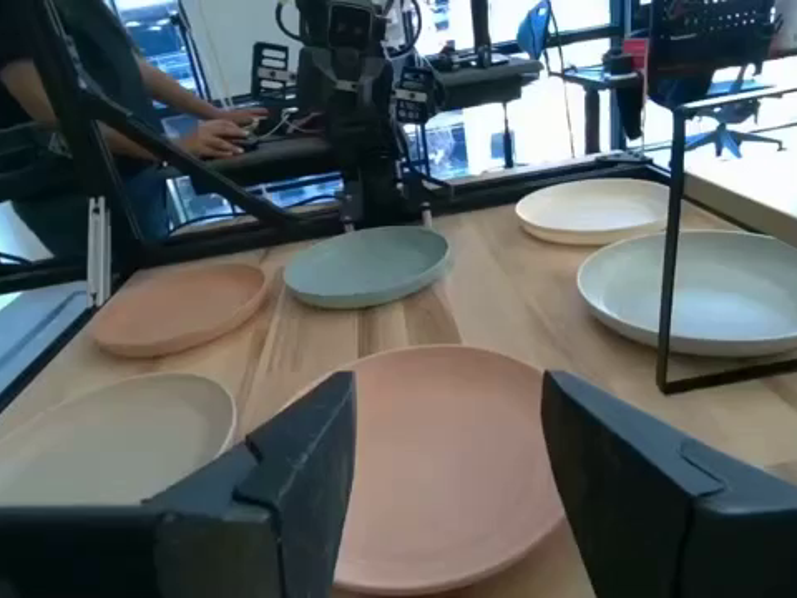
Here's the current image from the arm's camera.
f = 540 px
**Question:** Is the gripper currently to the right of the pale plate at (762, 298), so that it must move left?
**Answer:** no

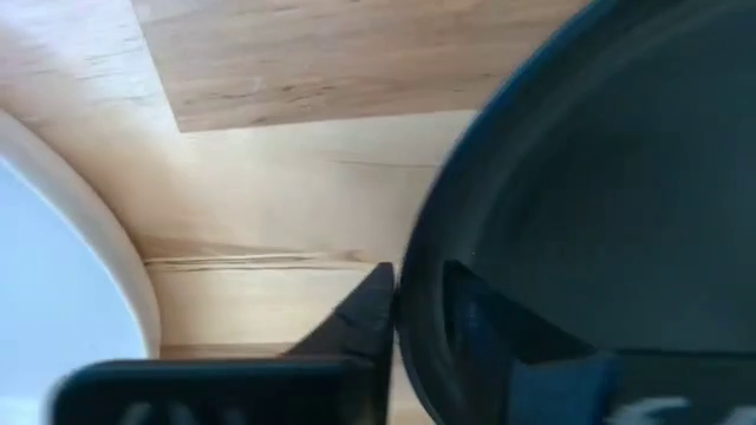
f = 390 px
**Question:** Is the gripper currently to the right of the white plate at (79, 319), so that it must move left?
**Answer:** yes

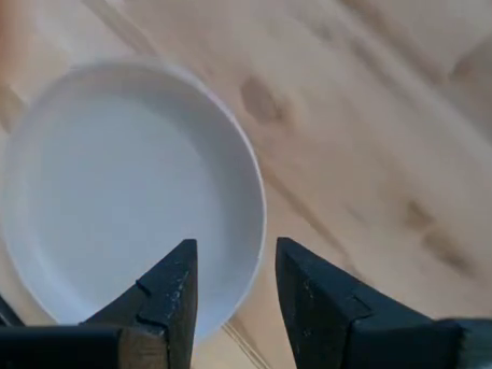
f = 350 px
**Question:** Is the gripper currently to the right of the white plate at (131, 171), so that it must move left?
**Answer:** yes

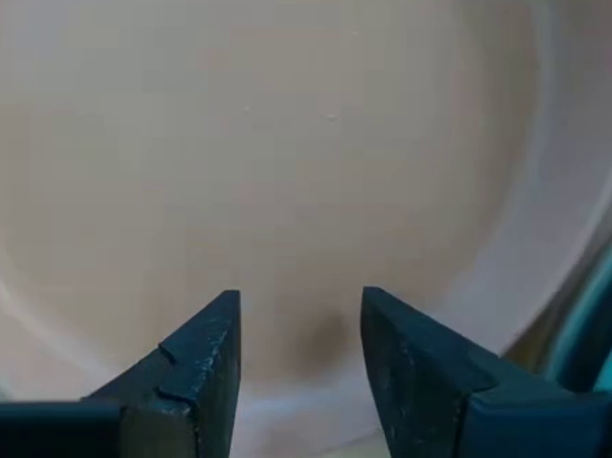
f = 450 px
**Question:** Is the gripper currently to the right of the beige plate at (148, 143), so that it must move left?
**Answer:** yes

